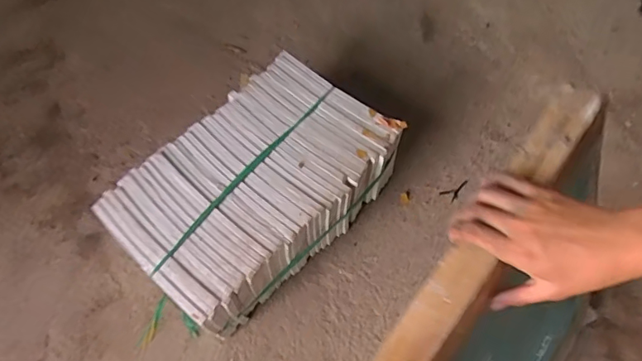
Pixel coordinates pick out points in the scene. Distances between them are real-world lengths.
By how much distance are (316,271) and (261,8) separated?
1.846 feet

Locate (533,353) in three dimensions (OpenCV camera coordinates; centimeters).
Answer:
(32.7, 26.7, 78.4)

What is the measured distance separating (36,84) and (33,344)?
55.7 cm

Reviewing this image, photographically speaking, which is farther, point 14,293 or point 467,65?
point 467,65

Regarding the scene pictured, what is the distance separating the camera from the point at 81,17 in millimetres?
1186

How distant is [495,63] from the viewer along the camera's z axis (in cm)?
102.6

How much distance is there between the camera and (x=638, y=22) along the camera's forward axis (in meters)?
1.081

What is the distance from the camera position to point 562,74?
3.314 ft

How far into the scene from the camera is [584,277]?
0.379m

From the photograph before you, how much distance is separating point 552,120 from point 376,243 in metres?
0.466

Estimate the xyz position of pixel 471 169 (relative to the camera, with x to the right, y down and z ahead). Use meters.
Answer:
(0.277, -0.021, 0.936)

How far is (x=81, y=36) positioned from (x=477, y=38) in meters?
0.869

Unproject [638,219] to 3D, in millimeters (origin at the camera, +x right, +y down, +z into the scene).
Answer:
(224, 27, 360)

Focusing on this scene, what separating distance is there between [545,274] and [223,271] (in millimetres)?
470

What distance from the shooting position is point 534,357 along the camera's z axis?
0.783 m

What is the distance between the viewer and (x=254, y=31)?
1.077m

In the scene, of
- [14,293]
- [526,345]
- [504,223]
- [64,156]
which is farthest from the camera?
[64,156]

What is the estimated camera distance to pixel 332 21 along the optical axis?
3.533ft

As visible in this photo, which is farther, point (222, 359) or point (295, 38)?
point (295, 38)

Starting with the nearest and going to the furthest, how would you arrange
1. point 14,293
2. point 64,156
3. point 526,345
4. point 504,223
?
point 504,223
point 526,345
point 14,293
point 64,156

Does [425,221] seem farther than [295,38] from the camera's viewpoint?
No

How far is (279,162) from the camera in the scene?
80.9cm

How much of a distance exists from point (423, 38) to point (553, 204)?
2.499 feet
